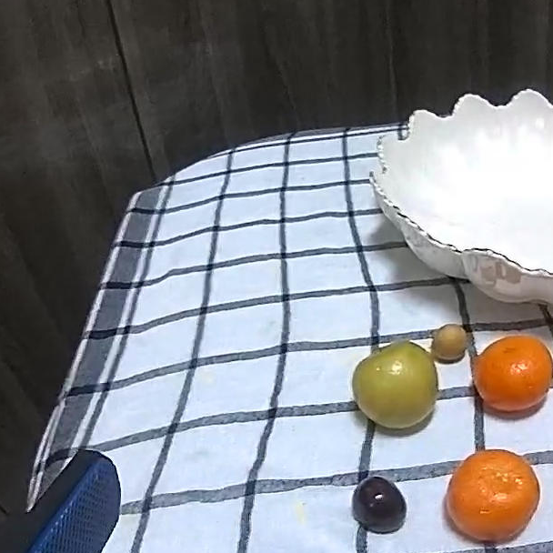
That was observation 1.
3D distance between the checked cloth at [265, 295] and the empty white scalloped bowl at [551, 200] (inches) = 10
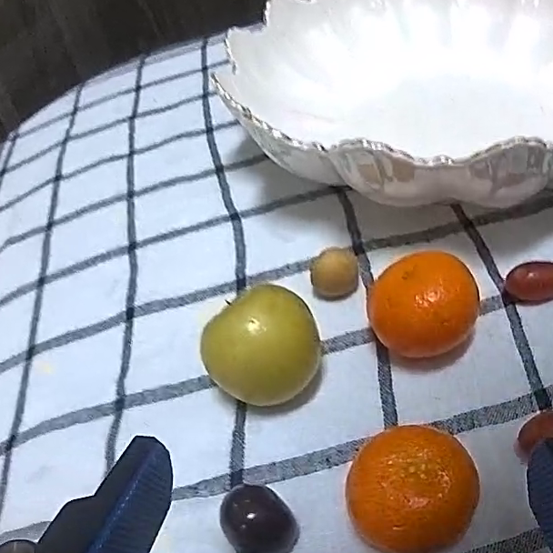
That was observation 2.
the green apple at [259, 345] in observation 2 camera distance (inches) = 8
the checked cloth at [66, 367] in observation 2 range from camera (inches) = 10
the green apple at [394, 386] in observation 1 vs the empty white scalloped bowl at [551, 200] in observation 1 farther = empty white scalloped bowl
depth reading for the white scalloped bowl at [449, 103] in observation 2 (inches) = 14
